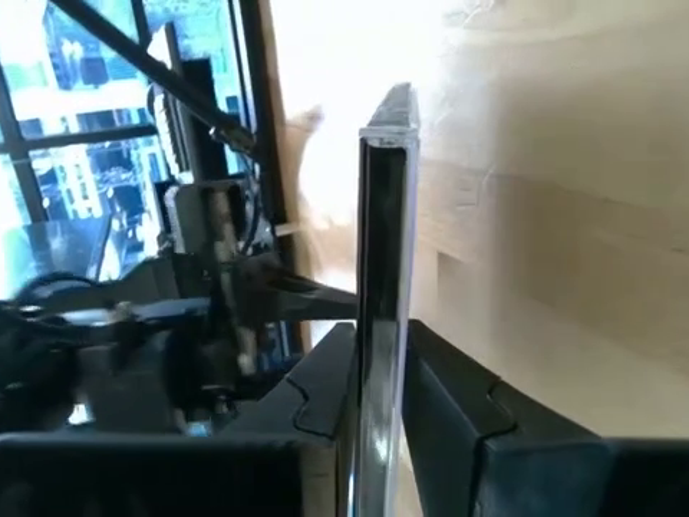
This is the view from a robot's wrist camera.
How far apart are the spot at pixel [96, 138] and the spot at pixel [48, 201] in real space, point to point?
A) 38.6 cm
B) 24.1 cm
A) 38.6 cm
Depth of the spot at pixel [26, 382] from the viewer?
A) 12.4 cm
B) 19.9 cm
B) 19.9 cm
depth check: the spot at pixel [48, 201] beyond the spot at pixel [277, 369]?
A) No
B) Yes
B) Yes
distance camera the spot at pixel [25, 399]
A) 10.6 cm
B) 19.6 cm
B) 19.6 cm
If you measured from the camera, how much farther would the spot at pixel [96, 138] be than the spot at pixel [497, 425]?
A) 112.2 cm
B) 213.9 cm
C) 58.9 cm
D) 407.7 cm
B) 213.9 cm
